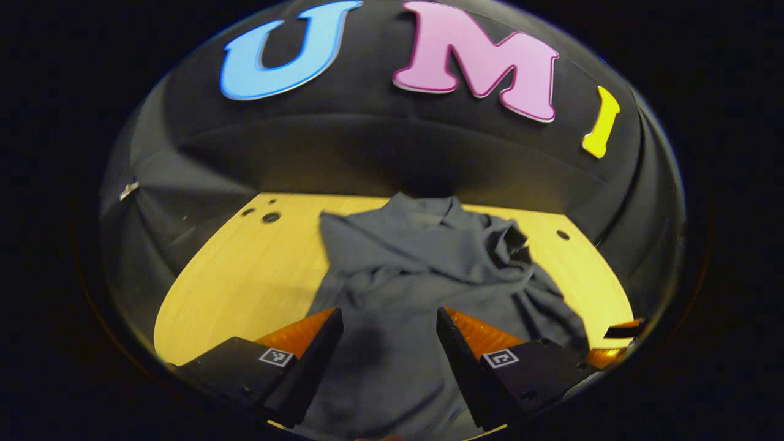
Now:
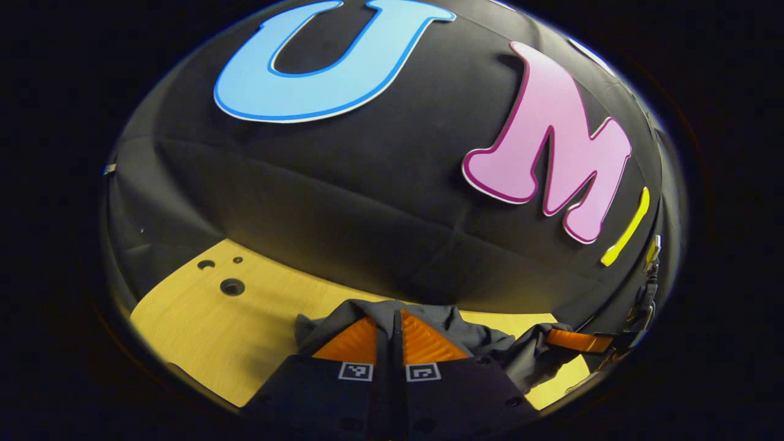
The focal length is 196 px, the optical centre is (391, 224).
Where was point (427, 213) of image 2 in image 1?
[387, 114]
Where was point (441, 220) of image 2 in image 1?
[399, 116]
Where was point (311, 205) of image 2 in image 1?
[315, 132]
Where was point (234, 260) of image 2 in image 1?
[269, 202]
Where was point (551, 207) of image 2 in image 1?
[480, 91]
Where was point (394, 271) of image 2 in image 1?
[385, 165]
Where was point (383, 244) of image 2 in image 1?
[369, 144]
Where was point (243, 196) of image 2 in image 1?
[267, 146]
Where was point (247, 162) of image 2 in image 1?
[265, 122]
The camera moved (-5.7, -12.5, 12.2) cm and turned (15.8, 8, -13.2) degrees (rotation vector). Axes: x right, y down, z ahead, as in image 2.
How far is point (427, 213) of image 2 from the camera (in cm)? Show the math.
In image 1: (387, 114)
Lens distortion: too large to triangulate
Estimated depth ~ 24.1 cm
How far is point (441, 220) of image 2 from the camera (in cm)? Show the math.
In image 1: (399, 116)
Lens distortion: too large to triangulate
Estimated depth ~ 24.5 cm
